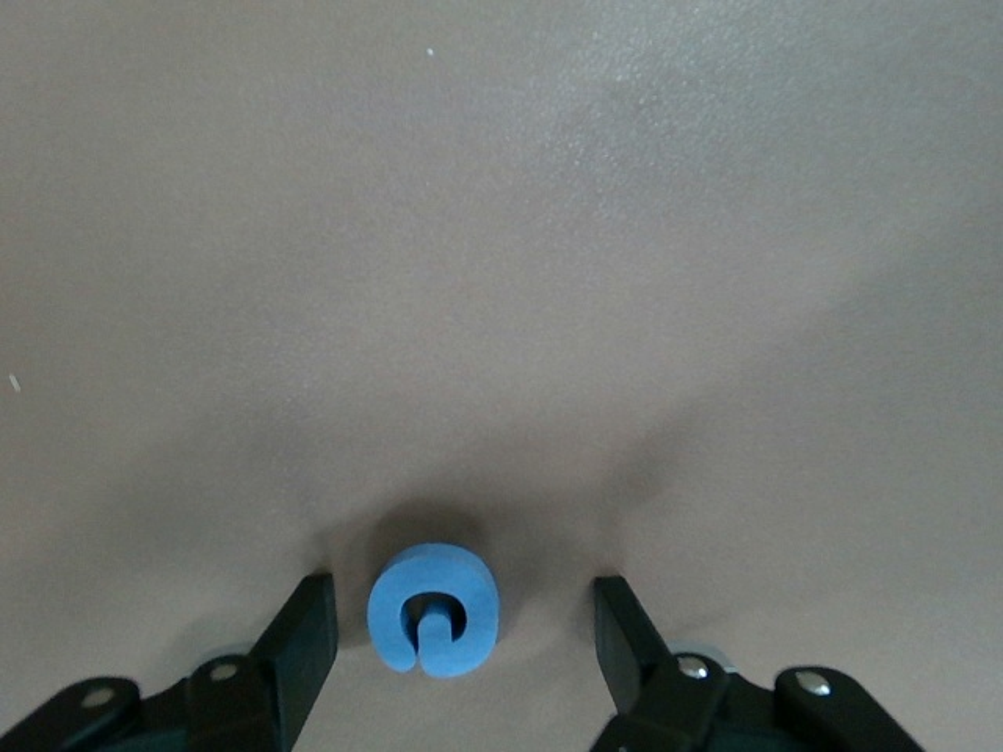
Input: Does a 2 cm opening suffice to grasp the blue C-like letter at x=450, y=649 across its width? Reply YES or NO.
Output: NO.
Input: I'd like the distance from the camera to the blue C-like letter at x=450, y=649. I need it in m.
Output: 0.144 m.
